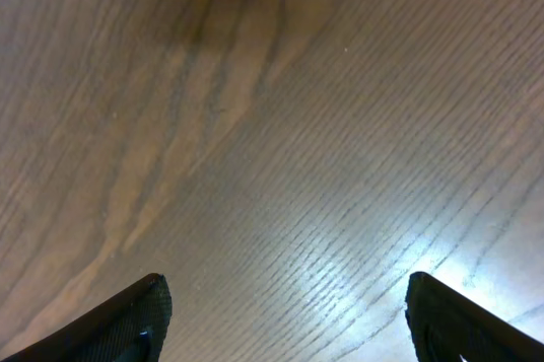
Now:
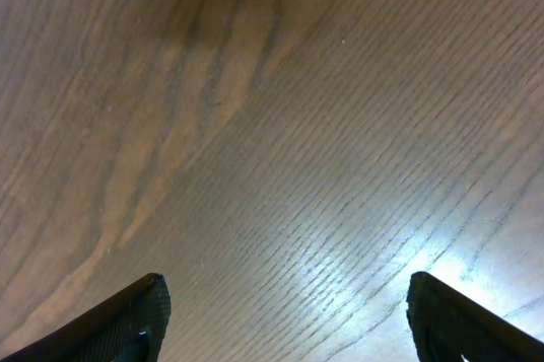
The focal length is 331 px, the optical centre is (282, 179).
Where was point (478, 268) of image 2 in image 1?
[480, 274]
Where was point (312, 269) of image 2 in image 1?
[314, 274]
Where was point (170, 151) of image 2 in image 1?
[173, 157]
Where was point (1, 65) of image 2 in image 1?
[8, 72]
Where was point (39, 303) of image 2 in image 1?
[42, 307]
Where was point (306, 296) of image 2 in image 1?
[308, 302]
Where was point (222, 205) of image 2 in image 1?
[225, 210]
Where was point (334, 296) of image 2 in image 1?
[336, 302]
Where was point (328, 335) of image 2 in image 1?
[330, 340]
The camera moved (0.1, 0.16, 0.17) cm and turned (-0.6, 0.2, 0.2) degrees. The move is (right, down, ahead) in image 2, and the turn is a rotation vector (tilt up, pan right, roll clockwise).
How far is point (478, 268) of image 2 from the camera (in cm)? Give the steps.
In image 1: (480, 274)
Lens distortion: small
Corrected for the turn = (480, 274) rotated by (0.6, -0.2, -0.2) degrees = (478, 269)
Parallax in y = 269 - 268 = 1 px, too small to triangulate
Depth ≈ 20.4 cm
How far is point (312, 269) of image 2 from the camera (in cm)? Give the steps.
In image 1: (314, 274)
Lens distortion: small
Corrected for the turn = (314, 274) rotated by (0.6, -0.2, -0.2) degrees = (313, 270)
Parallax in x = 313 - 312 = 1 px, too small to triangulate
Depth ≈ 21.7 cm
